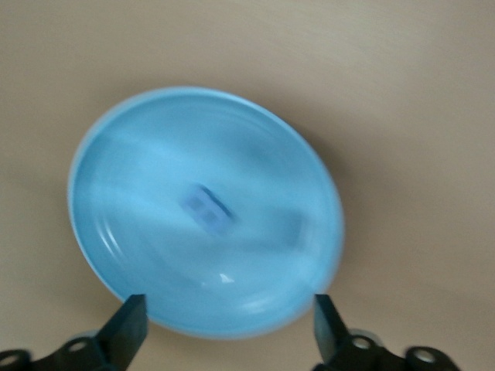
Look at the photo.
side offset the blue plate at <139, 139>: Left by 6.8 cm
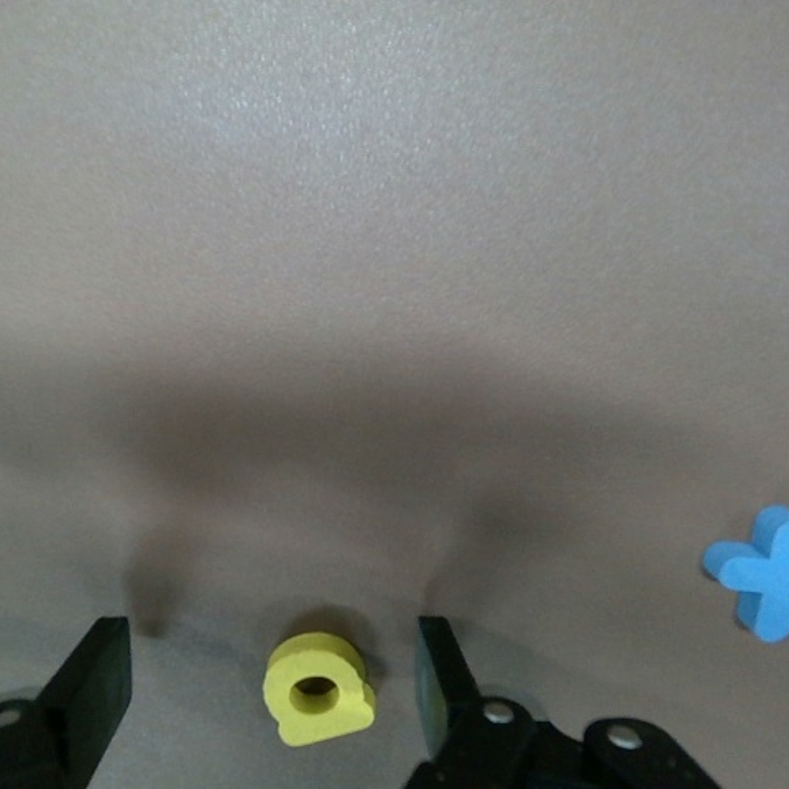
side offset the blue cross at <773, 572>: Right by 11.0 cm
